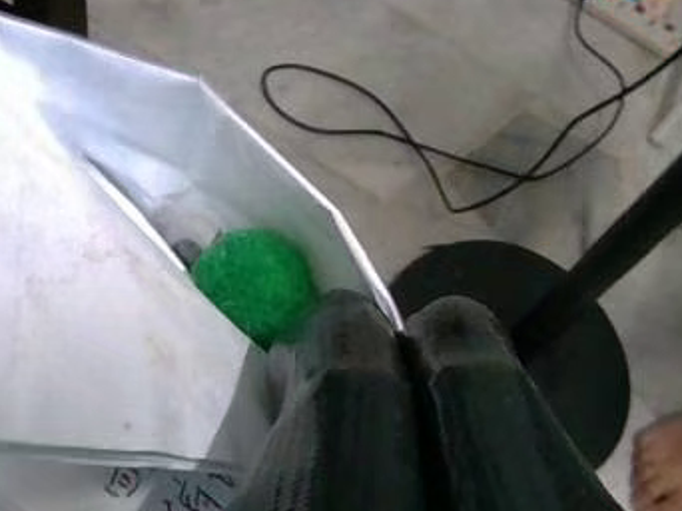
How far off is the green ball at x=252, y=282 from whoever took this picture? [centimeters] 11.4 centimeters
Looking at this photo, is the spot at x=677, y=426 or the spot at x=304, y=242 farther from where the picture was taken? the spot at x=677, y=426
How far does the spot at x=320, y=262 lie from the point of view of this shot? [centimeters] 11.1 centimeters
The spot at x=629, y=384 vs the spot at x=351, y=8, which is nearer the lens? the spot at x=629, y=384
Camera distance of the spot at x=54, y=4? [centimeters] 59.9 centimeters
How far is the spot at x=112, y=328 from where the picture was taken? [centimeters] 10.2 centimeters
Can you estimate how far the green ball at x=252, y=282 is from the spot at x=677, y=426? [centimeters] 85.5 centimeters
